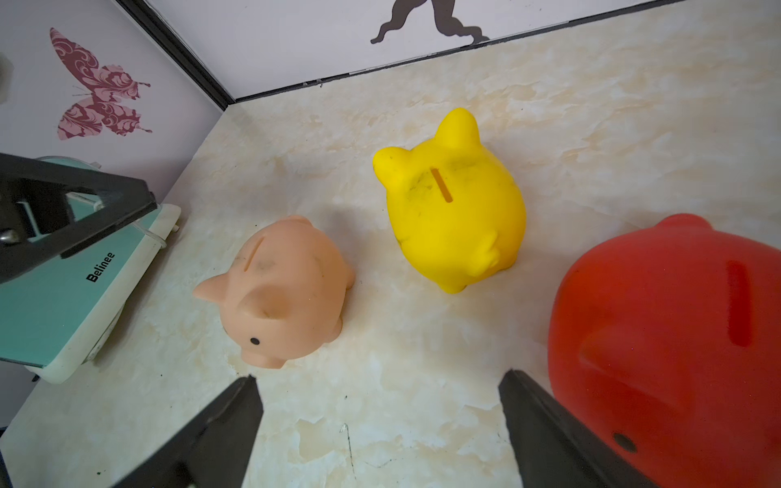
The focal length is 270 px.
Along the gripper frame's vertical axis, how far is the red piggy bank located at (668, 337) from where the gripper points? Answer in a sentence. Go 0.8 cm up.
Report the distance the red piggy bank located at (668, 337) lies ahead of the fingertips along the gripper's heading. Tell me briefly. About 1.6 cm.
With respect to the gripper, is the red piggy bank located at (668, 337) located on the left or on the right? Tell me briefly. right
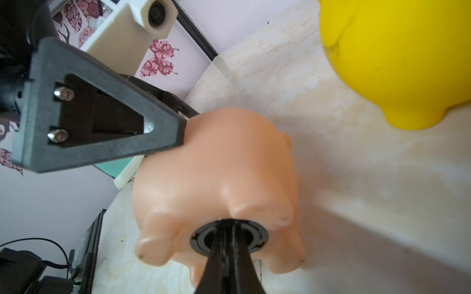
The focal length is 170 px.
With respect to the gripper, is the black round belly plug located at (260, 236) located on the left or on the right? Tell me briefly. right
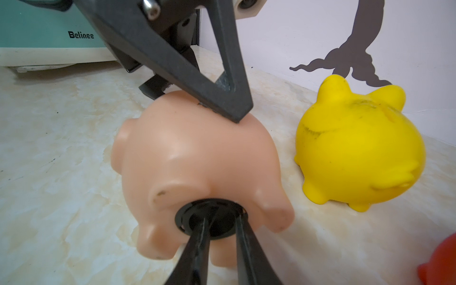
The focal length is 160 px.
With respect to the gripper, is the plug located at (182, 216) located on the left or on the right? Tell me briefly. left
